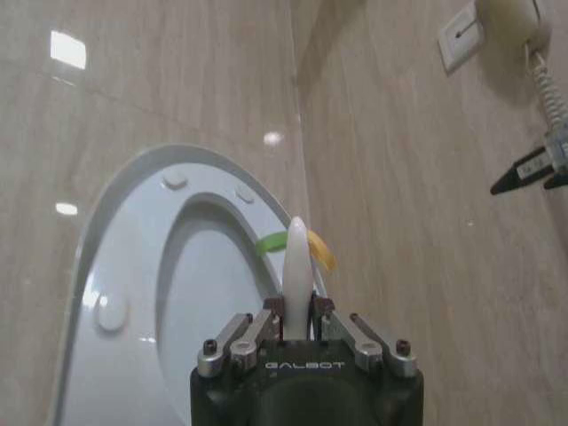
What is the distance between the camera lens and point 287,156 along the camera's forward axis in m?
1.075

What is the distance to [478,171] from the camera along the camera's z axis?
1.976 ft

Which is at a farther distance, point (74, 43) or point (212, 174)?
point (74, 43)

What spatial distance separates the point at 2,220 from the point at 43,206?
65mm

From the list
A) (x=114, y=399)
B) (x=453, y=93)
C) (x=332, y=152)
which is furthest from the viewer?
(x=332, y=152)

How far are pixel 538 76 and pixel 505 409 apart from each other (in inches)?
17.98

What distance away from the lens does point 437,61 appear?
0.701m

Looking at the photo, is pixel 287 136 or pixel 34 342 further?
pixel 287 136

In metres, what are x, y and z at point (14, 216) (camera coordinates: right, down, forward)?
(-0.542, 0.000, 0.572)

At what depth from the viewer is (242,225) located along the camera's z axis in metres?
0.538

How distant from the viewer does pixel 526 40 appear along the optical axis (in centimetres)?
51.1

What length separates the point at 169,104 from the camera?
33.89 inches

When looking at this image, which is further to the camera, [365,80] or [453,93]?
[365,80]

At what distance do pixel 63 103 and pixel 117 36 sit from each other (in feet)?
0.776

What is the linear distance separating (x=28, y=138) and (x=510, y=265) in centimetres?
101.4

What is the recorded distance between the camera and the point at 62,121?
67.7 centimetres

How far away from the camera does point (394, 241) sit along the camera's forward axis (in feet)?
2.477

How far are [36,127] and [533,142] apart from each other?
1027mm

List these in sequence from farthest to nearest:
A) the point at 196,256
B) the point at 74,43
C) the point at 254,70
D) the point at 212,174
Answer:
the point at 254,70, the point at 74,43, the point at 212,174, the point at 196,256

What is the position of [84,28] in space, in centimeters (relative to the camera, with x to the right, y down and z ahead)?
(-54.9, -38.4, 78.0)

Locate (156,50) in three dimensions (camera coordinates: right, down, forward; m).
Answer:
(-0.402, -0.388, 0.890)

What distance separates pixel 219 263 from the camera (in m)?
0.515

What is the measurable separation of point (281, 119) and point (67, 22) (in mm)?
674
